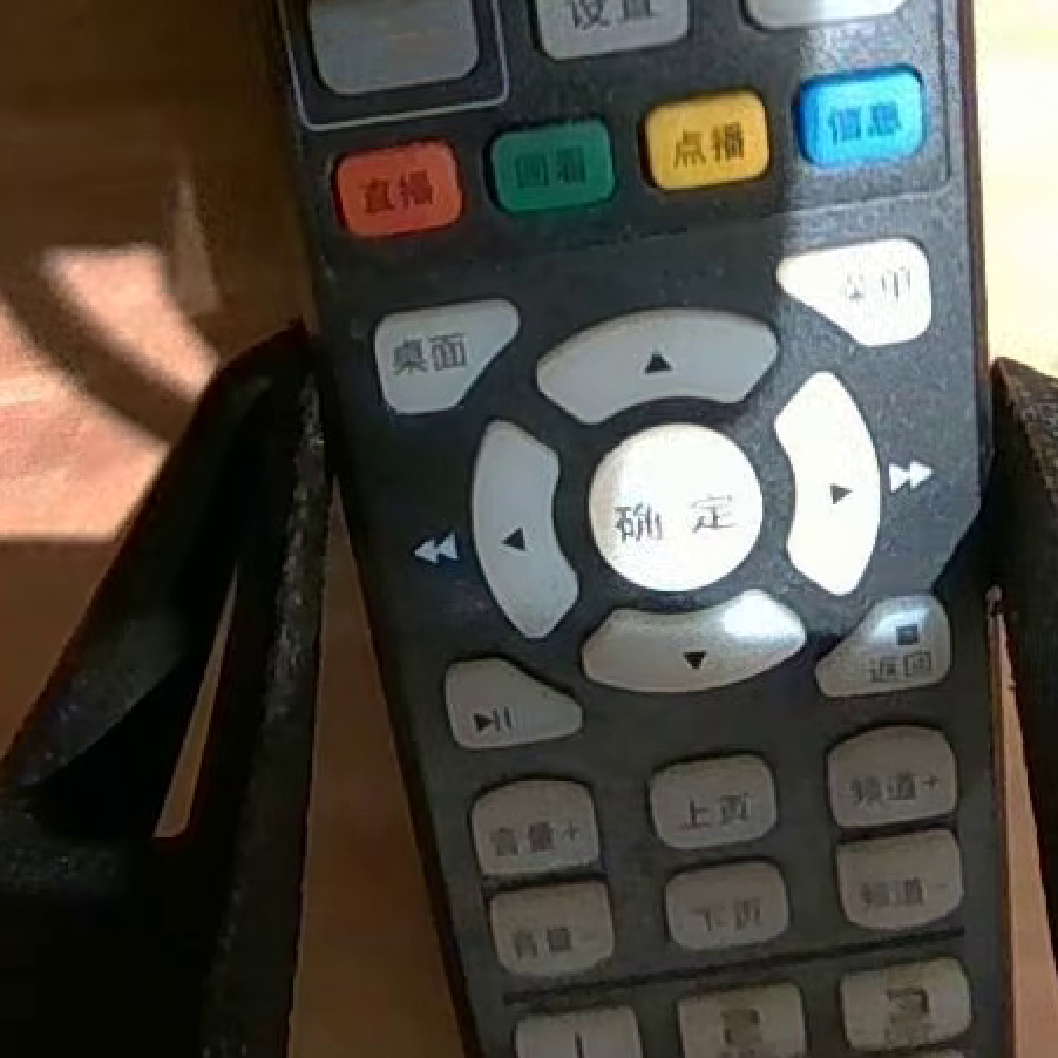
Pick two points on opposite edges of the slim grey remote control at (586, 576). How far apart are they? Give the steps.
Actual size ≈ 4.9 cm
Opposite edges: (368, 587), (974, 557)
Apparent size = √((974 − 368)² + (587 − 557)²) = 607 px
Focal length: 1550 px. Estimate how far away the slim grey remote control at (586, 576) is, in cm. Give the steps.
Distance from the camera = focal length × actual size ÷ apparent size = 1550 × 4.9 ÷ 607 = 12.5 cm
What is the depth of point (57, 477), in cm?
14.4
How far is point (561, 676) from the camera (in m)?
0.13
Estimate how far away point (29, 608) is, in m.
0.15
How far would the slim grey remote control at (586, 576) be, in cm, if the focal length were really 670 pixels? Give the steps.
Distance from the camera = focal length × actual size ÷ apparent size = 670 × 4.9 ÷ 607 = 5.4 cm
